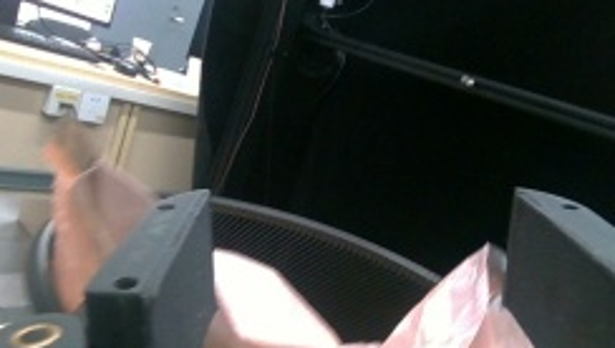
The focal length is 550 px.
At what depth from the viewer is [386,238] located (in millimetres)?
1472

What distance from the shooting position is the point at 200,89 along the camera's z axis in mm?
1574

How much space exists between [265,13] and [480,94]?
25.00 inches

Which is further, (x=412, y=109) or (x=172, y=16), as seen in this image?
(x=172, y=16)

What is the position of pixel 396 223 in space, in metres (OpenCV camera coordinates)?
(0.237, 0.132, 1.448)

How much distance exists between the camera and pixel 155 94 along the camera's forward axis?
5.621 feet

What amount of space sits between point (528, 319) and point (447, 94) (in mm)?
1276

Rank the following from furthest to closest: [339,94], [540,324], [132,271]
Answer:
1. [339,94]
2. [540,324]
3. [132,271]

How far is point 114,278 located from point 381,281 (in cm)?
26.9

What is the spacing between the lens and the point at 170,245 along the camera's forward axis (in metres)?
0.089

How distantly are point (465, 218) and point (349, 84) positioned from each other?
0.509 metres

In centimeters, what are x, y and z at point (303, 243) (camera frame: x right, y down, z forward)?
(-0.2, 4.4, 34.0)

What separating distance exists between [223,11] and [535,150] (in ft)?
2.863

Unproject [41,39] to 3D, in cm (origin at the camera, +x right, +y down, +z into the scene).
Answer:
(-83.6, -42.3, 172.4)

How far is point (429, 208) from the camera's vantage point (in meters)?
1.379

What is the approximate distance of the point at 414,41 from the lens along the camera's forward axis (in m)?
1.414

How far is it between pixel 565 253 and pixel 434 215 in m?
1.310

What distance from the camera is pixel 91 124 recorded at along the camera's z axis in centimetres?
162.0

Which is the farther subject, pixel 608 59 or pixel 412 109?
pixel 412 109

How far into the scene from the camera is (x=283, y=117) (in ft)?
5.369

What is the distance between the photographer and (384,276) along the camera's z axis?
332 millimetres

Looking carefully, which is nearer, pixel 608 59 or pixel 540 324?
pixel 540 324

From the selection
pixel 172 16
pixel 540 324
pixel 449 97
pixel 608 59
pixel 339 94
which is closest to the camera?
pixel 540 324
